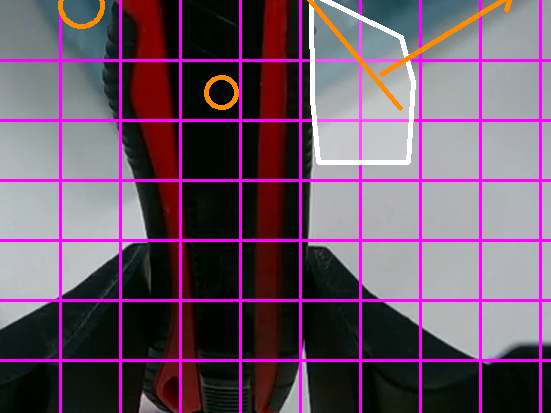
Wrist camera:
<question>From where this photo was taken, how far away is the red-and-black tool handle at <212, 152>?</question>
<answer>Around 4.1 inches.</answer>
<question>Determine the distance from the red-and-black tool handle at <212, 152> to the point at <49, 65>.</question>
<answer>roughly 12.3 inches</answer>
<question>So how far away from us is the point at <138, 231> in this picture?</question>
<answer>I'd say 15.1 inches.</answer>
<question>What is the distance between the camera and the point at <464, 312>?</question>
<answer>Depth: 18.6 inches.</answer>
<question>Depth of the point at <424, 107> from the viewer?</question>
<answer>19.0 inches, roughly.</answer>
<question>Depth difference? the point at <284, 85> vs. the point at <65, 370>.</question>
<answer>That's about 1.0 inches.</answer>
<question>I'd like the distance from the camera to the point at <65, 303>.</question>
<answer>Its depth is about 3.9 inches.</answer>
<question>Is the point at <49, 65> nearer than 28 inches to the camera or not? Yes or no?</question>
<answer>yes</answer>
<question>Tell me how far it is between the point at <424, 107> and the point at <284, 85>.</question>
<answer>I get 16.1 inches.</answer>
